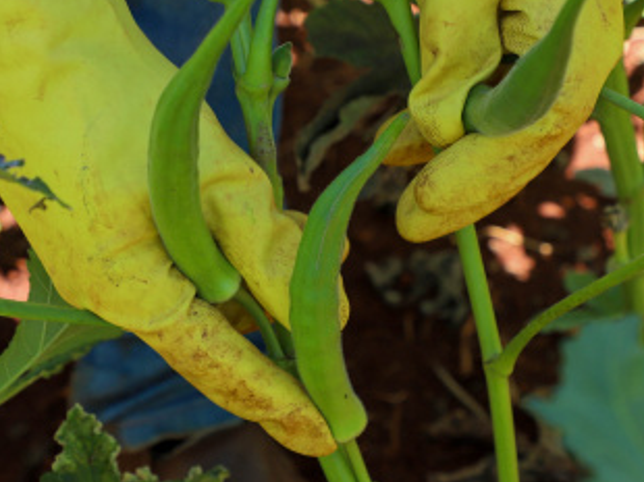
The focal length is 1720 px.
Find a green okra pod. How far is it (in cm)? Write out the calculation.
Pixel: (329, 291)
Edge pixels: (333, 433), (395, 117)
Apparent size = √((395 − 333)² + (433 − 117)²) = 322 px
Real size ≈ 12.4 cm
Distance = focal length × real size ÷ apparent size = 1720 × 12.4 ÷ 322 = 66.2 cm
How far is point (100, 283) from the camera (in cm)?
70.4
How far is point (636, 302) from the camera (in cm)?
88.5
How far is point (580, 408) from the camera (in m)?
0.45
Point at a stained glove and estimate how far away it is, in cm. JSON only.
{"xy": [71, 102], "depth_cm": 71.3}
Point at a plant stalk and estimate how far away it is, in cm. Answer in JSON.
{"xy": [497, 387], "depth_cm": 74.0}
